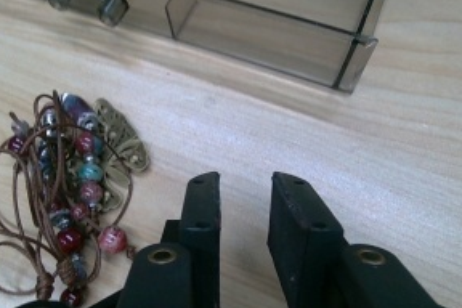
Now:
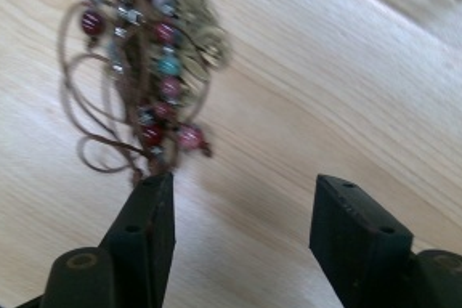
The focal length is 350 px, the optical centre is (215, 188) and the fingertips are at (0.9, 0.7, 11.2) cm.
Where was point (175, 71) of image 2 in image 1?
[95, 176]
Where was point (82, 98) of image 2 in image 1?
out of view
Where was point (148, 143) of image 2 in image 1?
[64, 251]
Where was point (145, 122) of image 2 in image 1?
[61, 227]
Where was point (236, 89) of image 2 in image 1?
[158, 190]
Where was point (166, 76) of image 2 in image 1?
[85, 181]
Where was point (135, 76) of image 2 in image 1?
[50, 174]
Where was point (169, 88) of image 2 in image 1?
[89, 192]
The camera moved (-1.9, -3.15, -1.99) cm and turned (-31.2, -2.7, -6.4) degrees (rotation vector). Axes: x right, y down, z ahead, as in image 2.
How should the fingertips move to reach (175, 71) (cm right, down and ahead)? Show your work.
In image 1: (95, 176)
Lens distortion: small
With the camera's turn undone = (95, 176) rotated by (31.2, 2.7, 6.4) degrees = (106, -55)
Parallax in y = -55 - 71 = -126 px
Pixels from centre = -55 - 188 = -243 px
Depth = (focal length * move down - pixels from centre * move ahead) / parallax = (350 * (-3.15) - (-243) * (-1.99)) / (-126) = (-1102.5 - 483.57) / (-126) = -1586.07 / (-126) = 12.6 cm
Right of the camera = (x - centre x) * depth / focal length = (175 - 215) * 12.6 / 350 = -1.4 cm
Down from the camera = (y - centre y) * depth / focal length = (71 - 188) * 12.6 / 350 = -4.2 cm
From the fingertips = (right, down, depth) - fingertips = (-1.4, -4.2, 12.6) - (0.9, 0.7, 11.2) = (-2.3, -4.9, 1.4) cm
Between the fingers? no
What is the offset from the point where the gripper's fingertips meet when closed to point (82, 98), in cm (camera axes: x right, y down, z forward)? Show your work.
In image 1: out of view, so can't triangulate
Estimated depth ~ 13.9 cm
Right of the camera = (x - centre x) * depth / focal length = (82 - 215) * 13.9 / 350 = -5.3 cm
Down from the camera = (y - centre y) * depth / focal length = (98 - 188) * 13.9 / 350 = -3.6 cm
From the fingertips = (right, down, depth) - fingertips = (-5.3, -3.6, 13.9) - (0.9, 0.7, 11.2) = (-6.2, -4.3, 2.7) cm
Between the fingers? no
